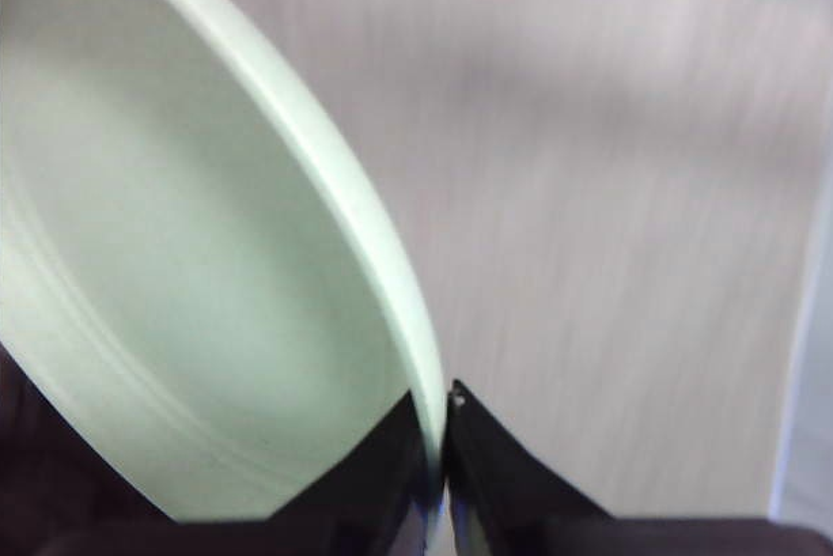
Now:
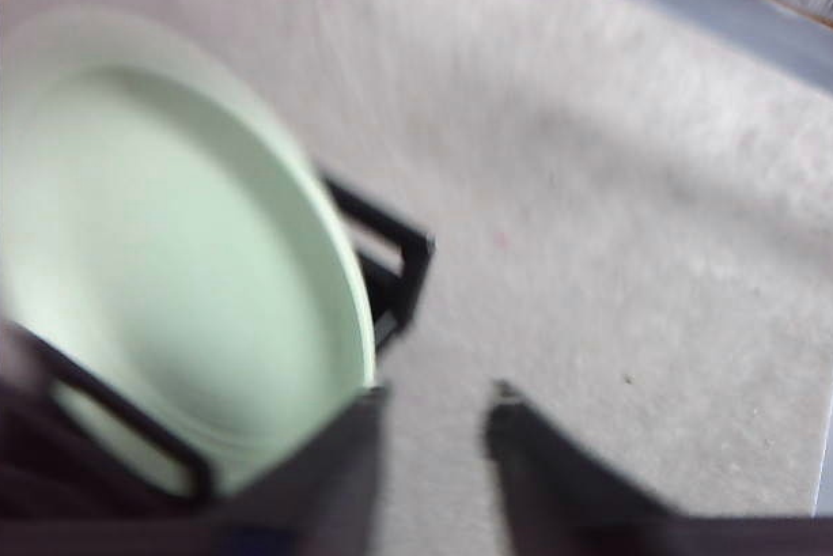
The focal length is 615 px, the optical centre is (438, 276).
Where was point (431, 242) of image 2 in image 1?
moved
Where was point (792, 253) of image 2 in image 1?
[747, 185]
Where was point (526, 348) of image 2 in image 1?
[452, 337]
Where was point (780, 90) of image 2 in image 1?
[731, 7]
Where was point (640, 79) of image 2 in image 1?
[573, 24]
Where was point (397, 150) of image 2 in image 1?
hidden
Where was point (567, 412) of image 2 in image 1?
[497, 399]
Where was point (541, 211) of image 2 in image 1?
[467, 186]
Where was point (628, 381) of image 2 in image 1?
[564, 355]
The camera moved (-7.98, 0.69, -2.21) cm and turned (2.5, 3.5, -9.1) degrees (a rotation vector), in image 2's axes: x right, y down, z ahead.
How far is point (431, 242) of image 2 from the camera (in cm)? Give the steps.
Match in image 1: it moved, so can't triangulate
Estimated depth ≈ 34.4 cm
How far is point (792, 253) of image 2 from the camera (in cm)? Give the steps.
Match in image 1: (747, 185)
Lens distortion: small
With the camera's turn undone = (747, 185) rotated by (-2.5, -3.5, 9.1) degrees = (708, 260)
Parallax in x = 708 − 792 = -84 px
Pixels from centre = 708 − 438 = 270 px
Depth = (focal length × move right − pixels from centre × move ahead) ÷ parallax = (615 × (-7.98) − 270 × (-2.21)) ÷ (-84) = (-4907.7 − (-596.7)) ÷ (-84) = -4311 ÷ (-84) = 51.3 cm
